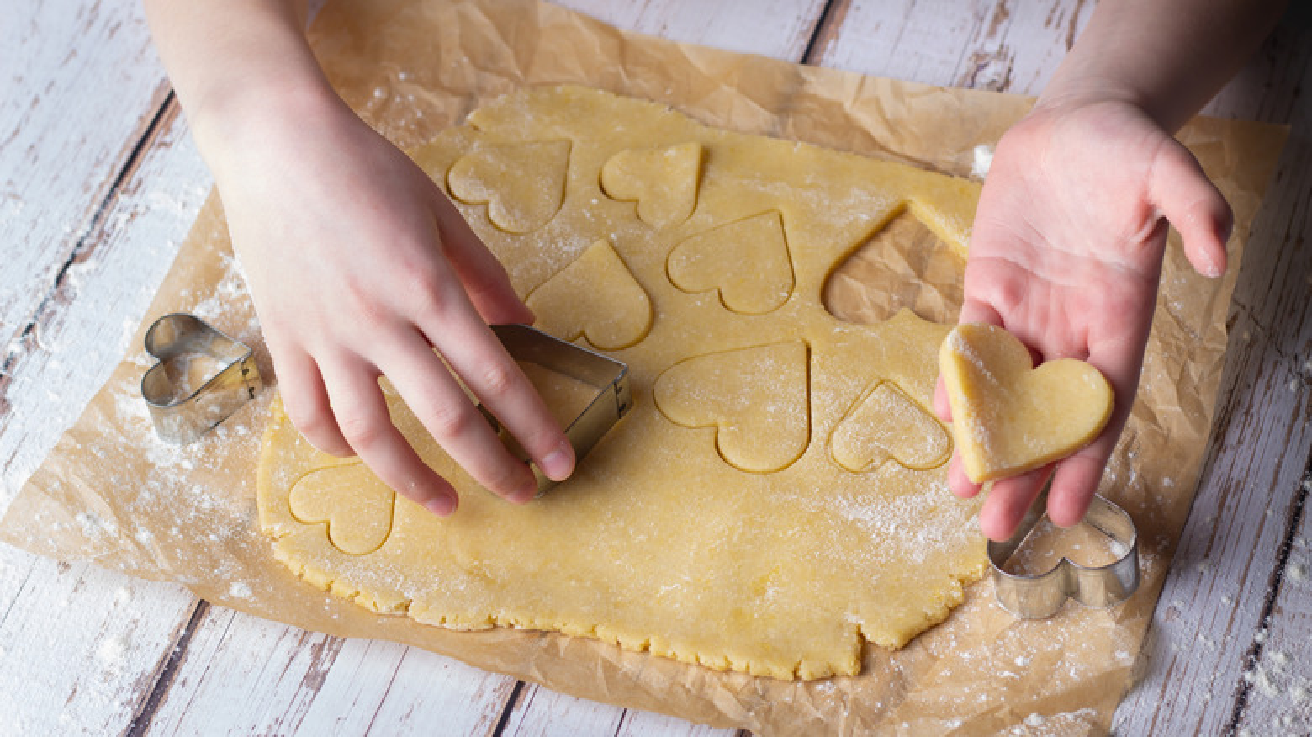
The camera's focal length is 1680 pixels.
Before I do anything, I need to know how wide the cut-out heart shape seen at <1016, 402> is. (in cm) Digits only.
5.8
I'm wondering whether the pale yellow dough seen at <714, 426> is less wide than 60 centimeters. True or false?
True.
